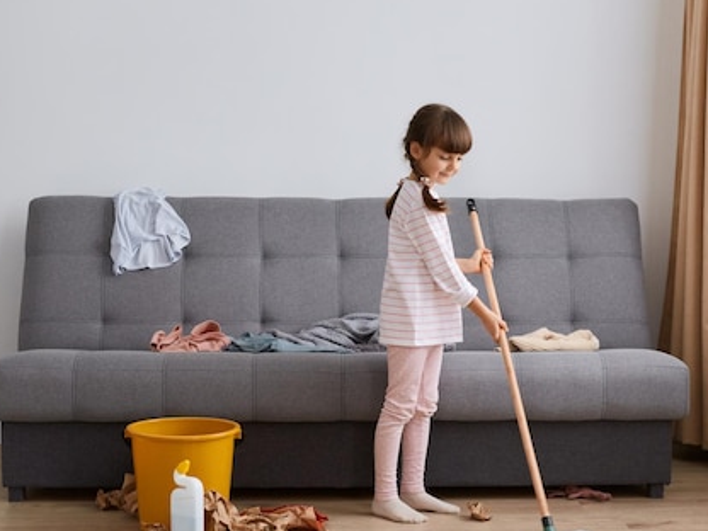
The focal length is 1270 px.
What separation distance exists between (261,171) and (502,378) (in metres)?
1.39

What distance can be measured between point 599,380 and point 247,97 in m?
1.73

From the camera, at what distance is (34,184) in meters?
4.68

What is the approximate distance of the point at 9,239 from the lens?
4.69 metres

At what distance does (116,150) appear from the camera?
15.4 feet

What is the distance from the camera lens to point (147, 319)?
4321 millimetres

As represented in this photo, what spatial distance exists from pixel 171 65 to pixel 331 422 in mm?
1590

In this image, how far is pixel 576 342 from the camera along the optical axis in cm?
411

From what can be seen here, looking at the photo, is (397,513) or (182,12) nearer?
(397,513)

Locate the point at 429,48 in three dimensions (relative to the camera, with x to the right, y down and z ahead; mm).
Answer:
(281, -803, 4701)

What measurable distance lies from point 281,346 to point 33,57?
60.6 inches

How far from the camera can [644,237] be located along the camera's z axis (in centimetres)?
478

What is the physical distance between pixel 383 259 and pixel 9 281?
140 cm

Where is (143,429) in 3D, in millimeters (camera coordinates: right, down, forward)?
(-590, 462, 3575)

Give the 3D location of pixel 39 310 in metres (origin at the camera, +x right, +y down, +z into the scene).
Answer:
(-1.06, 0.15, 4.32)

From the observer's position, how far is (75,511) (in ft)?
12.1

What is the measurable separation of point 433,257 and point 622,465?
933mm

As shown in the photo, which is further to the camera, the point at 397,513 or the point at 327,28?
the point at 327,28

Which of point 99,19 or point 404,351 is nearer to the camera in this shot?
point 404,351

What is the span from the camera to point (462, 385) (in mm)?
3770

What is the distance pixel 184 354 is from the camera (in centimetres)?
386
